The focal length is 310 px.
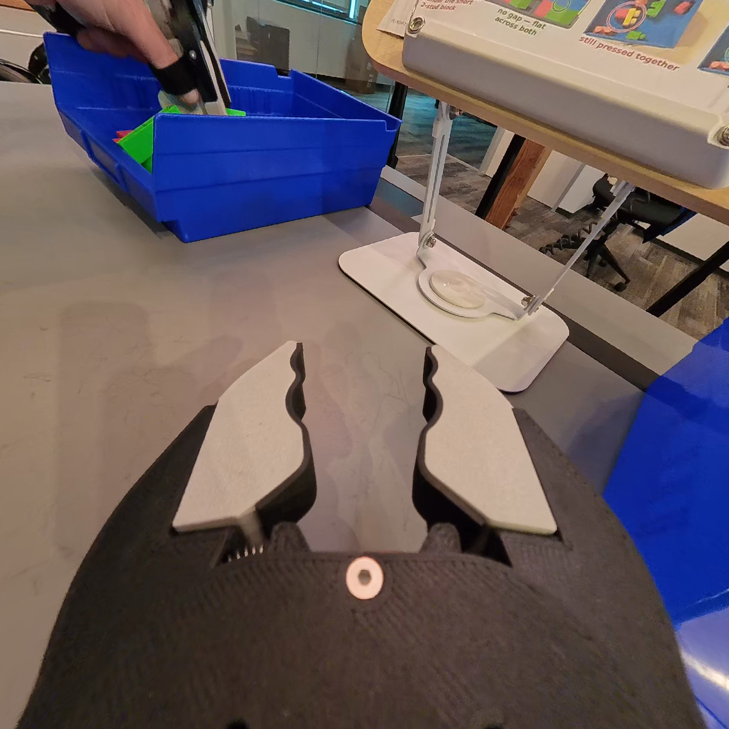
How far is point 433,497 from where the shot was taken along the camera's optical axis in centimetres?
7.1

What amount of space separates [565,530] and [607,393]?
285 millimetres

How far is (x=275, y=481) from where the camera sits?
2.75 inches

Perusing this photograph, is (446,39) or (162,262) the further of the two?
(162,262)

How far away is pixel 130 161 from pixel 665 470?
1.430 ft

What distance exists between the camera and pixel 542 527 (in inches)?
2.43

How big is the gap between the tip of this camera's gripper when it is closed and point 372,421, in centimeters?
7.8

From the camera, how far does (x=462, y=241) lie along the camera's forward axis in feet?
1.418

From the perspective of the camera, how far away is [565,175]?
10.246 feet

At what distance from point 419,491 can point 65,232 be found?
0.359m

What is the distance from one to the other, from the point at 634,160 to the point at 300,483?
23.6 cm

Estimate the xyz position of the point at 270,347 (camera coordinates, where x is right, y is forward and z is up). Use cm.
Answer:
(-7.1, 23.0, 1.3)

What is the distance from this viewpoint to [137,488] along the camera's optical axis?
68 millimetres

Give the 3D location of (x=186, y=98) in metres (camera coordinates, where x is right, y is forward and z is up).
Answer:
(-0.174, 0.298, 0.259)

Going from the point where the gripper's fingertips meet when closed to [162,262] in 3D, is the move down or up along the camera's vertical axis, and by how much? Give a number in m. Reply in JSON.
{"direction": "up", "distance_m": 0.081}

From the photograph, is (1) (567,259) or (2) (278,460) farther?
(1) (567,259)

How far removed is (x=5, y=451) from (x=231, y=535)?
6.88 inches

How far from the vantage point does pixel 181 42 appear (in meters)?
0.267

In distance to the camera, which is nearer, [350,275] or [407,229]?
[350,275]

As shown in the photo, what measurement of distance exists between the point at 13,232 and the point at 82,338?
143 mm

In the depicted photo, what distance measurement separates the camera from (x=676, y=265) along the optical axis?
300.3cm

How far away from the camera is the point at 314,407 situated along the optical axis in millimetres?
204

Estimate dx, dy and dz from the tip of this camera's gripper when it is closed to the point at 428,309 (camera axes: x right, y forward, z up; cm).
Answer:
(6.2, 15.5, 4.6)

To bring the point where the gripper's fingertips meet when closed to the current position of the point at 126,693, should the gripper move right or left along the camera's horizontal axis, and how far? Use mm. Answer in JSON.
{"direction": "left", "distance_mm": 31}

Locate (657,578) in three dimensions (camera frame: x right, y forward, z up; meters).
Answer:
(0.106, 0.111, -0.078)

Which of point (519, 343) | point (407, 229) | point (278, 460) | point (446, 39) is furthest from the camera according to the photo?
point (407, 229)

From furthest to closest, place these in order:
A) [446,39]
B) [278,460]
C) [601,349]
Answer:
[601,349] → [446,39] → [278,460]
